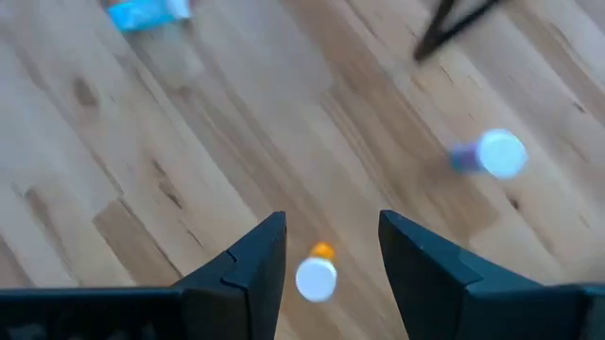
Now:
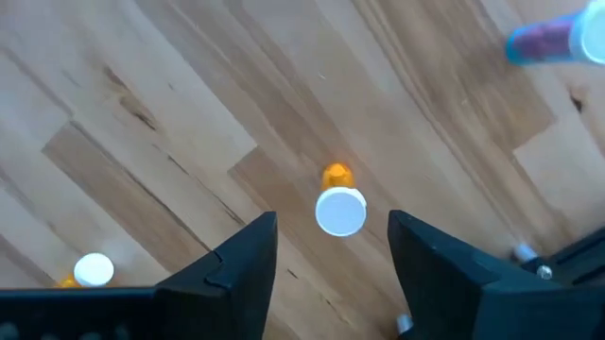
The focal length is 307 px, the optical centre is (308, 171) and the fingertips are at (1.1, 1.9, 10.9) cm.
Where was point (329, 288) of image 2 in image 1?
out of view
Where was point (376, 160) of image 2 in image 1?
[355, 242]
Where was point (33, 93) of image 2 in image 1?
[98, 176]
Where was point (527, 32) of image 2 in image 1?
[462, 149]
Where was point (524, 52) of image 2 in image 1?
[461, 163]
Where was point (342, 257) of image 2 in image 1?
[318, 321]
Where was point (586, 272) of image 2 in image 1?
out of view
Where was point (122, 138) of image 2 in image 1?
[155, 213]
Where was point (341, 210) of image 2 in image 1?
[316, 278]
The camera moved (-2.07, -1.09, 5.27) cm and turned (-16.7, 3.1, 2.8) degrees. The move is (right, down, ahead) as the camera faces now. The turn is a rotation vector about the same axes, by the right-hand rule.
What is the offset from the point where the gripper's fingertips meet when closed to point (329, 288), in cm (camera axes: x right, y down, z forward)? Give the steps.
Same point in image 1: out of view, so can't triangulate
Depth by eye ≈ 24.3 cm
Right of the camera = (x − centre x) × depth ÷ focal length = (329 − 308) × 24.3 ÷ 307 = 1.7 cm
Down from the camera = (y − centre y) × depth ÷ focal length = (288 − 171) × 24.3 ÷ 307 = 9.3 cm
From the fingertips = (right, down, depth) − fingertips = (1.7, 9.3, 24.3) − (1.1, 1.9, 10.9) = (0.6, 7.4, 13.4) cm
Would closing now pinch that exact spot? no
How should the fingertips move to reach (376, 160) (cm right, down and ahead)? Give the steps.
Same point in image 1: (355, 242)
Lens distortion: small
Without the rotation = (355, 242) rotated by (16.7, -3.1, -2.8) degrees = (338, 149)
Shift in x = 338 − 376 = -38 px
Pixels from centre = 338 − 308 = 30 px
Depth = (focal length × move right − pixels from centre × move ahead) ÷ shift = (307 × (-2.07) − 30 × 5.27) ÷ (-38) = (-635.49 − 158.1) ÷ (-38) = -793.59 ÷ (-38) = 20.9 cm
Right of the camera = (x − centre x) × depth ÷ focal length = (376 − 308) × 20.9 ÷ 307 = 4.6 cm
Down from the camera = (y − centre y) × depth ÷ focal length = (160 − 171) × 20.9 ÷ 307 = -0.7 cm
From the fingertips = (right, down, depth) − fingertips = (4.6, -0.7, 20.9) − (1.1, 1.9, 10.9) = (3.5, -2.6, 10.0) cm
Would closing now pinch that exact spot? no
